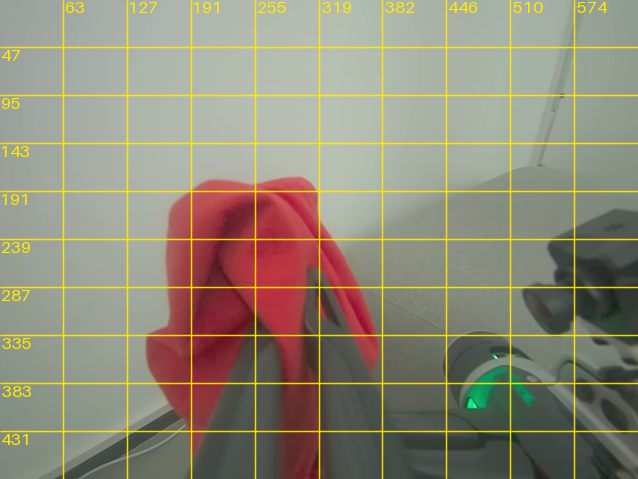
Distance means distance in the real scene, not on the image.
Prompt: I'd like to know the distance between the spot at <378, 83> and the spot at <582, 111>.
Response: It comes to 1.185 metres.

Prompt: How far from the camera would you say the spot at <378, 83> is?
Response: I'd estimate 0.699 metres.

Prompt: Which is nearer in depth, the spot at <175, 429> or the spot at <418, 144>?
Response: It looks like the spot at <175, 429> is nearer.

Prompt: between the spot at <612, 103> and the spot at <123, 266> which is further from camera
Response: The spot at <612, 103> is the farther one.

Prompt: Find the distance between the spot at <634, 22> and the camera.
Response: I'd estimate 1.136 metres.

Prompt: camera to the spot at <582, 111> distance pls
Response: 1.348 metres from the camera.

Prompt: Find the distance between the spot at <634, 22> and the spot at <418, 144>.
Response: It's about 1.057 metres.

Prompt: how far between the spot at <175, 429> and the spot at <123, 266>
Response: About 0.403 metres, straight-line.

